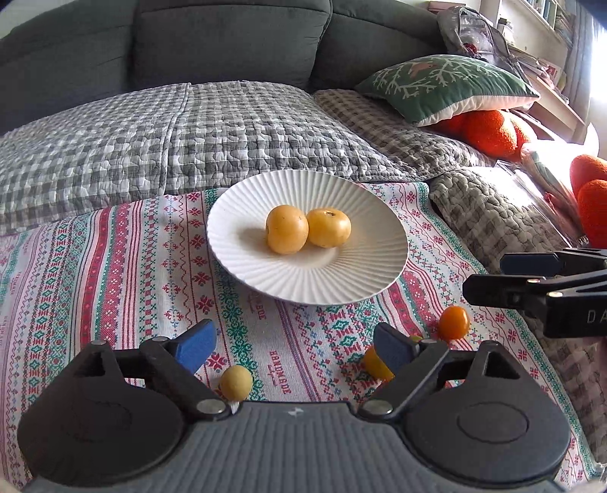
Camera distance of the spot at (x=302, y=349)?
~0.236 m
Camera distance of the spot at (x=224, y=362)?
~0.219 m
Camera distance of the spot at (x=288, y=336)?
~0.243 m
